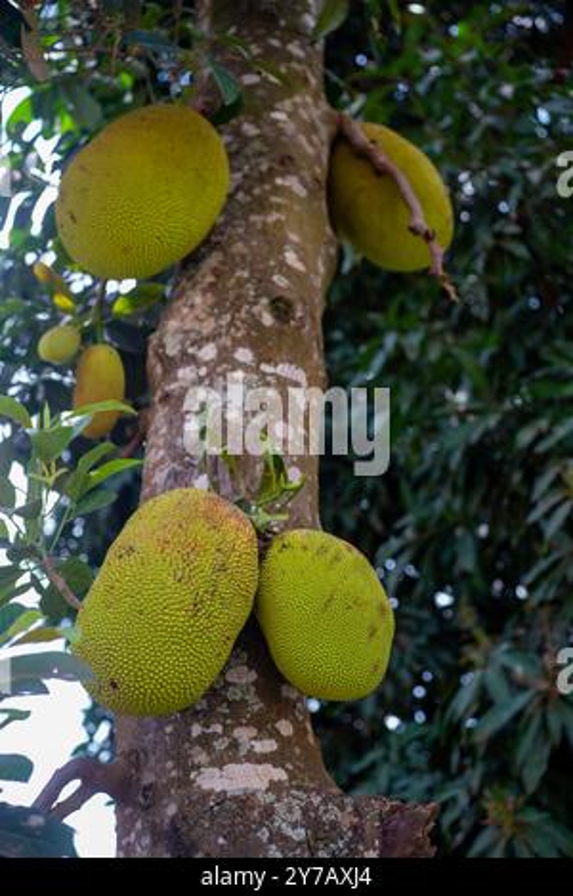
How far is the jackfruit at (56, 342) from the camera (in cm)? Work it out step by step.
Edge pixels: (37, 344), (80, 344)
Actual size ≈ 5.5 cm
Size in the image = 80 − 37 = 43 px
Focal length ≈ 1220 px
Depth = focal length × actual size ÷ size in the image = 1220 × 5.5 ÷ 43 = 156.0 cm
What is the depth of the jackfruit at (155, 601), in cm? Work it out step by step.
Edge pixels: (221, 497), (114, 711)
Actual size ≈ 18.7 cm
Size in the image = √((221 − 114)² + (711 − 497)²) = 239 px
Depth = focal length × actual size ÷ size in the image = 1220 × 18.7 ÷ 239 = 95.5 cm
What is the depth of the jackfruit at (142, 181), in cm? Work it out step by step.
Edge pixels: (142, 108), (142, 279)
Actual size ≈ 18.6 cm
Size in the image = 279 − 108 = 171 px
Depth = focal length × actual size ÷ size in the image = 1220 × 18.6 ÷ 171 = 132.7 cm
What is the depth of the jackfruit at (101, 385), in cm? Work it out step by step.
Edge pixels: (106, 343), (93, 438)
Actual size ≈ 11.8 cm
Size in the image = √((106 − 93)² + (438 − 343)²) = 96 px
Depth = focal length × actual size ÷ size in the image = 1220 × 11.8 ÷ 96 = 150.0 cm
